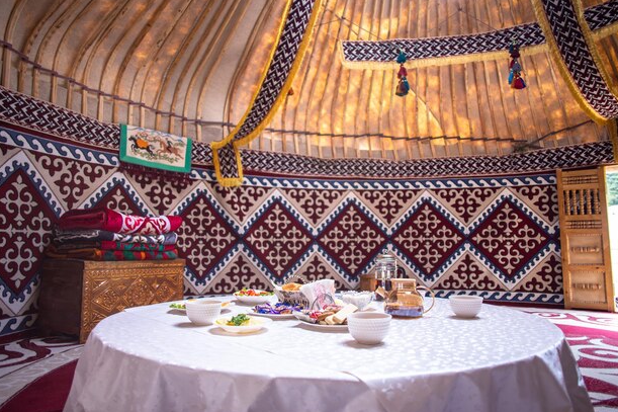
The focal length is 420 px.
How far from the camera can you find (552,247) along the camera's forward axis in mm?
5238

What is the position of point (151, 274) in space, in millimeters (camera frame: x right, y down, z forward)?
(-1264, 551, 3372)

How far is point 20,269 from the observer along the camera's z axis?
3255mm

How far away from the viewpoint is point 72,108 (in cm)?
379

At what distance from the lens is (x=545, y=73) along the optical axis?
17.4 ft

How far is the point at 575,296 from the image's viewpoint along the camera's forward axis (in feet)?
16.5

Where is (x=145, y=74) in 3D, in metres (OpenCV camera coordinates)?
(-1.70, -1.37, 4.37)

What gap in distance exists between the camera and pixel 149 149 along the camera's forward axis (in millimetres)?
4281

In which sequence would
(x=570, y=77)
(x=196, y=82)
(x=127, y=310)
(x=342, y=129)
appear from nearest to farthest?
(x=127, y=310), (x=570, y=77), (x=196, y=82), (x=342, y=129)

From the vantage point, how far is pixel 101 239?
3.11m

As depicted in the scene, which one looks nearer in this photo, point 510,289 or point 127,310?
point 127,310

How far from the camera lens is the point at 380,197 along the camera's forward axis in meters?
5.69

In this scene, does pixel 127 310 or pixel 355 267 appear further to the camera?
pixel 355 267

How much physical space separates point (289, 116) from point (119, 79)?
2.16 metres

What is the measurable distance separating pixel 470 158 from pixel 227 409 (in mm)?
5514

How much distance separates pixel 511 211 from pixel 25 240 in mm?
5318

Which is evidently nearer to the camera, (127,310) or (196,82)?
(127,310)

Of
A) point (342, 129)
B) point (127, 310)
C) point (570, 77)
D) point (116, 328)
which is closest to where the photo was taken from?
point (116, 328)

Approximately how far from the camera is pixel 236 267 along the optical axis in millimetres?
4933

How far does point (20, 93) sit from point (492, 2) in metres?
5.15

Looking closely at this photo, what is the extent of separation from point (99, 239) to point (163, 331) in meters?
2.26

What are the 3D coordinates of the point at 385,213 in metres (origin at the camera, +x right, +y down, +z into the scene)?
(1.04, 0.10, 5.68)

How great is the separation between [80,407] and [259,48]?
4518mm
